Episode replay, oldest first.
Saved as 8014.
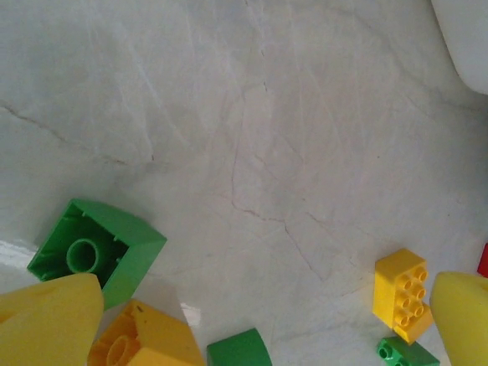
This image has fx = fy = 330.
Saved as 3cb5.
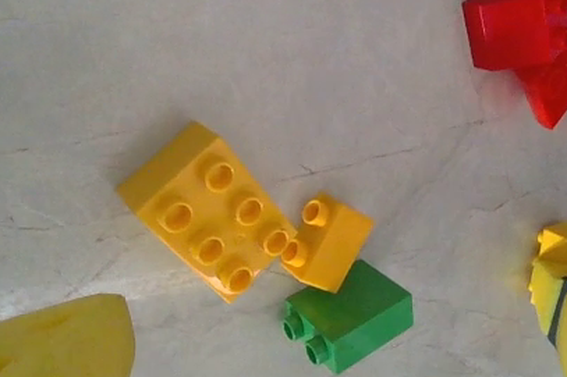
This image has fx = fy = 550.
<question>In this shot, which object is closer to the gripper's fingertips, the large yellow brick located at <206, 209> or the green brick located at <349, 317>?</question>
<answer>The large yellow brick.</answer>
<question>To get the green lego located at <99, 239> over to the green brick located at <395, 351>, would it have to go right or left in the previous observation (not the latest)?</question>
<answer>Right.</answer>
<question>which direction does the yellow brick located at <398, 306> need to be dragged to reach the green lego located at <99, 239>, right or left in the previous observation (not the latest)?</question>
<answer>Left.</answer>
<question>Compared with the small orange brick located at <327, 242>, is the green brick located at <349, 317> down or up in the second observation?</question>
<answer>Down.</answer>
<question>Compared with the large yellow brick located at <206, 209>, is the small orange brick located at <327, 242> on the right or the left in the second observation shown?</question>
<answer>Right.</answer>
